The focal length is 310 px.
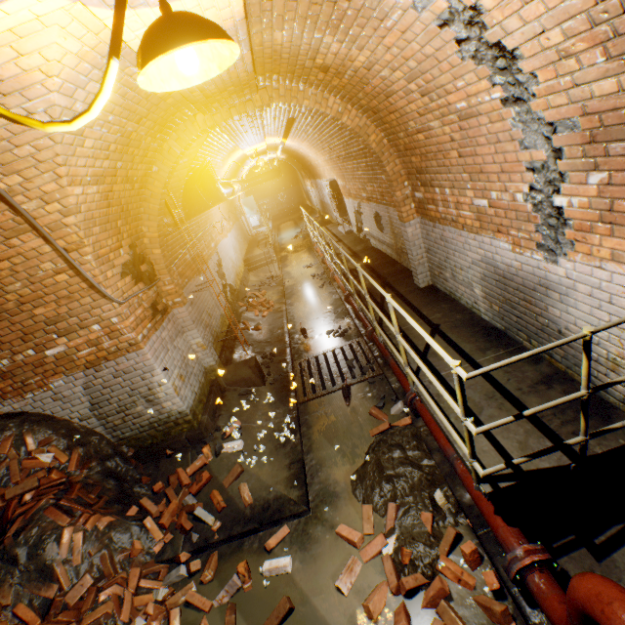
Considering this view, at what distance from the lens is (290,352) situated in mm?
7234

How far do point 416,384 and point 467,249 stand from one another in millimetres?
2005

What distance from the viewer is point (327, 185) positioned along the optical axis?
436 inches

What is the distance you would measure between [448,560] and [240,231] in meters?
15.5

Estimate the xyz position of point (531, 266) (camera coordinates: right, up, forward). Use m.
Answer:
(2.17, 0.46, 3.09)

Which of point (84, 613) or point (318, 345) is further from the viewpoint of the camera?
point (318, 345)

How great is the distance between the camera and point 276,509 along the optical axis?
393 cm

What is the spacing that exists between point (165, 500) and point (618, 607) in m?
4.89

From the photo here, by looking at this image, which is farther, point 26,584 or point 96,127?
point 26,584

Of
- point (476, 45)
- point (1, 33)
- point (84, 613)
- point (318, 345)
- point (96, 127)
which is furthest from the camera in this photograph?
point (318, 345)

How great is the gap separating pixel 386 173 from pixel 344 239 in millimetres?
5859

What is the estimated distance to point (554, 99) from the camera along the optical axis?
2025 millimetres

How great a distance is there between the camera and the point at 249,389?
20.3 feet

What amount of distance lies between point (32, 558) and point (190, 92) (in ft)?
17.1

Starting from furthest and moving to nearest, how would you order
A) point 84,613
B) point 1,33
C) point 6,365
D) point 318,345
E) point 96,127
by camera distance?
point 318,345 → point 6,365 → point 84,613 → point 96,127 → point 1,33

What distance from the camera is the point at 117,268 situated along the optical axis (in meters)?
4.04

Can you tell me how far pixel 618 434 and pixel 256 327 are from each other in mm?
7209

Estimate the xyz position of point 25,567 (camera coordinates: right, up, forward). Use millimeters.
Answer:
(-3004, -2677, 3275)

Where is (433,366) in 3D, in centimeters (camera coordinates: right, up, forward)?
(152, -68, 395)

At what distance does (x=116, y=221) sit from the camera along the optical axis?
401 cm

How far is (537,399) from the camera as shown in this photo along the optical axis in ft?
10.0

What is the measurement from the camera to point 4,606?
10.2 feet

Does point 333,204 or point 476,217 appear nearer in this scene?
point 476,217
